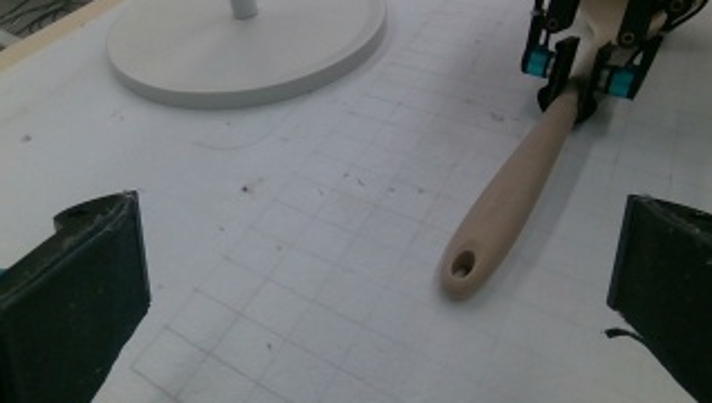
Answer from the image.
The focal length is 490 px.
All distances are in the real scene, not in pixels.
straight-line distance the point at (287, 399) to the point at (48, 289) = 0.131m.
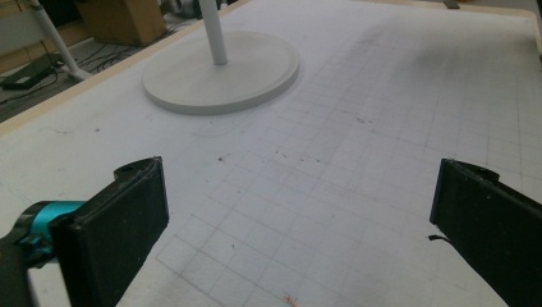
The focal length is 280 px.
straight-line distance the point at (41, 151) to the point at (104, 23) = 2.091m.
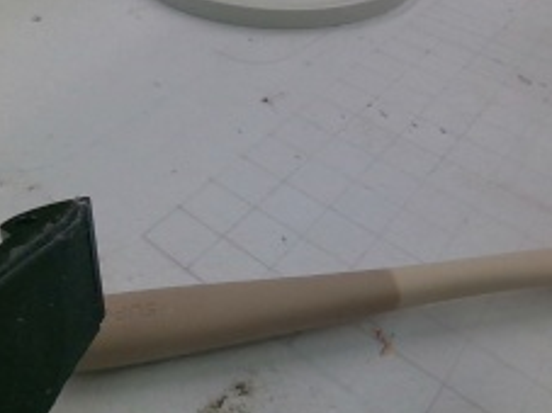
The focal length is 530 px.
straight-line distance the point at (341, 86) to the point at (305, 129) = 0.044m.
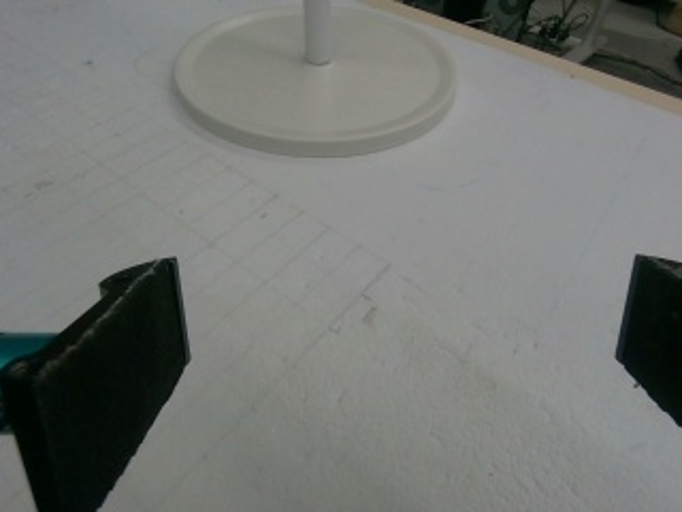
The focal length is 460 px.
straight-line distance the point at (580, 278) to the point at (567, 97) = 0.186m.
